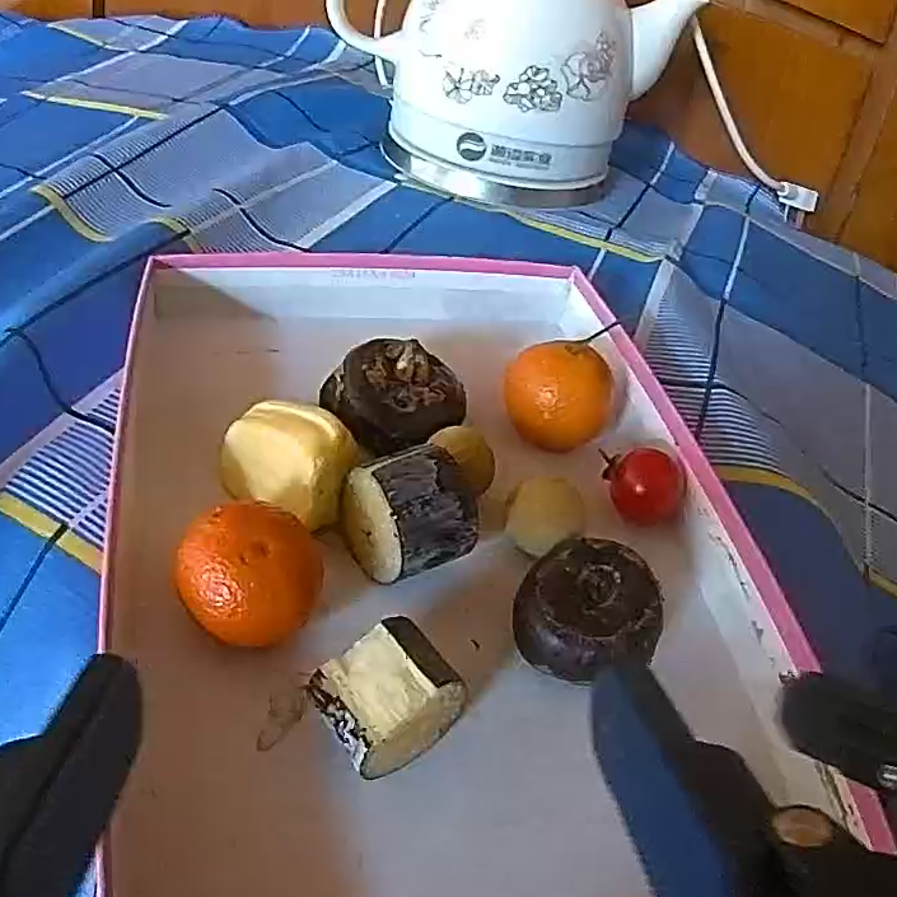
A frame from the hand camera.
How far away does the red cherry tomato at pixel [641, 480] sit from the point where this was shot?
About 252 millimeters
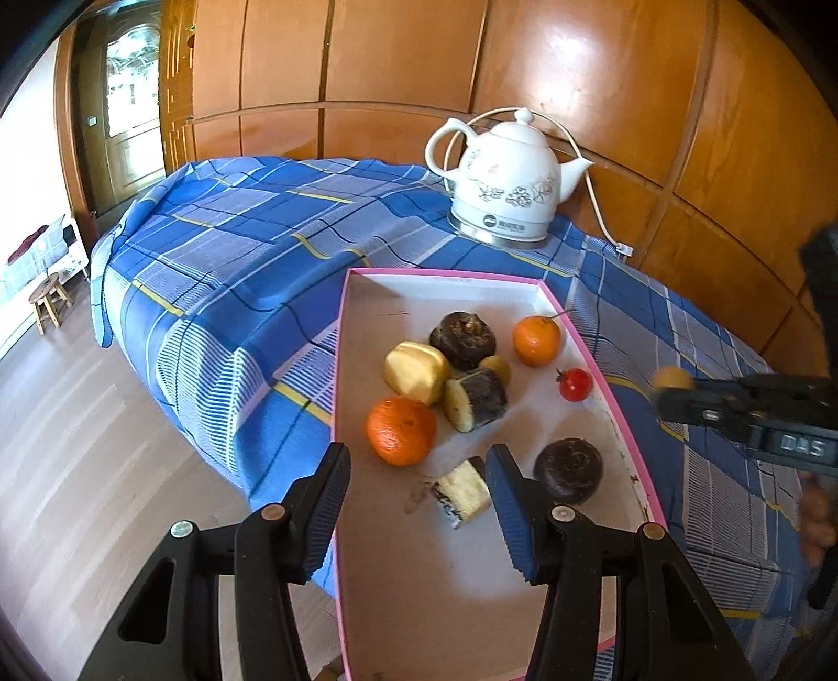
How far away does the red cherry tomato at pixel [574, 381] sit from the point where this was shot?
About 219 millimeters
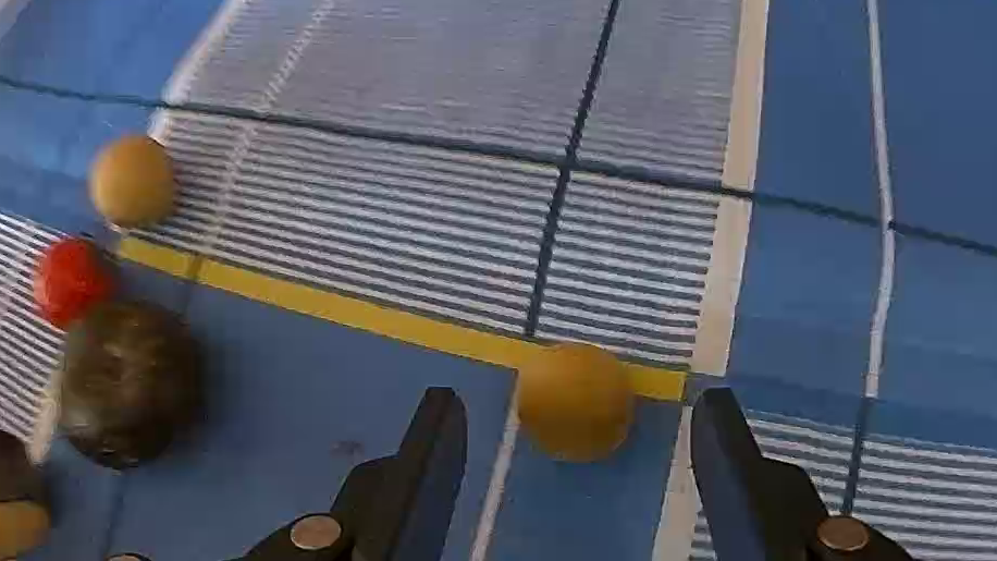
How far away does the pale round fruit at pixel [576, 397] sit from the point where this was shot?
About 124 millimeters
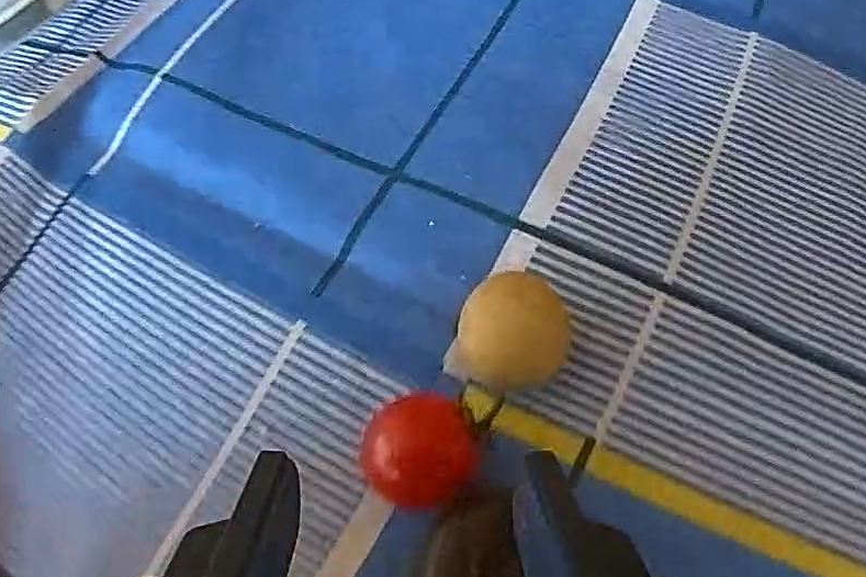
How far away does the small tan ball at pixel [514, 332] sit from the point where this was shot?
About 143 millimeters
